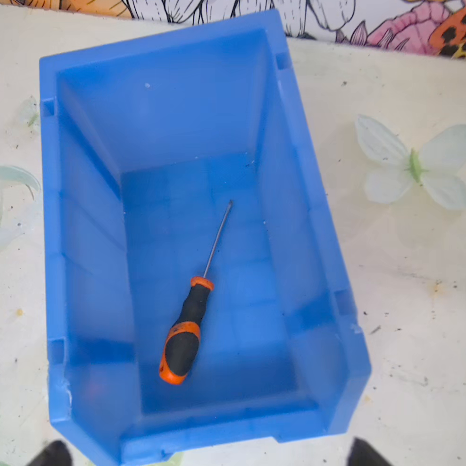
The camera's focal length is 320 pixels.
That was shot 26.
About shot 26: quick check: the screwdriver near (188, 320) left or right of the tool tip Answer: left
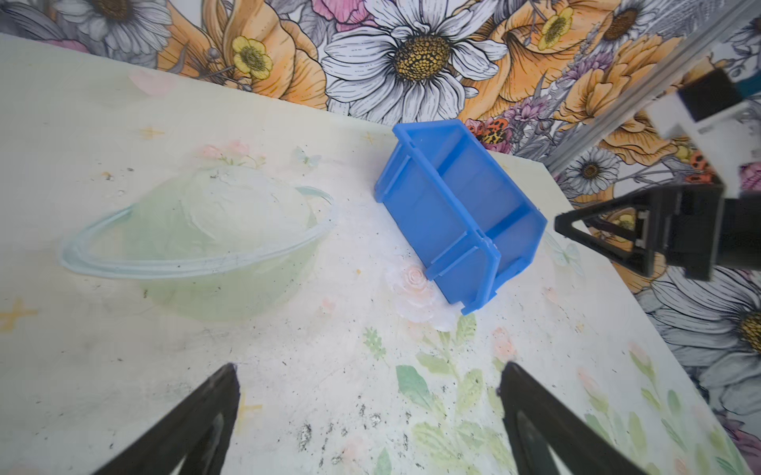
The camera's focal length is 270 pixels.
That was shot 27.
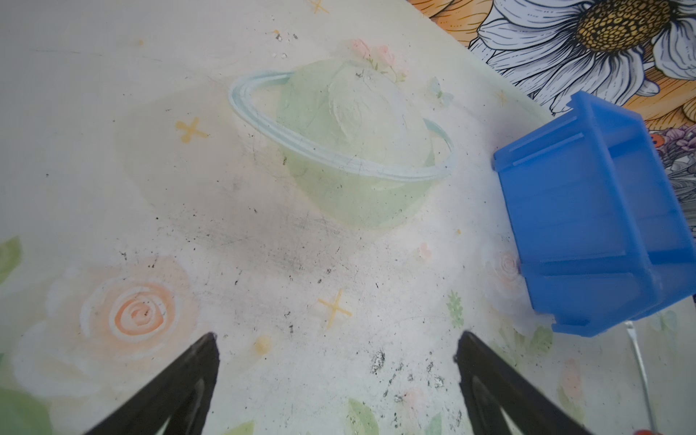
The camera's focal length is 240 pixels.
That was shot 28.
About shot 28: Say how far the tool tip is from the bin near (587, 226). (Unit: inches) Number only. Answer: 12.1
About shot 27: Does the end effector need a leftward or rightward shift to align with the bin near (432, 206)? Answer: right
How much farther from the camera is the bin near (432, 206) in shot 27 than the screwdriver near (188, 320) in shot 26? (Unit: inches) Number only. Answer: 3.9
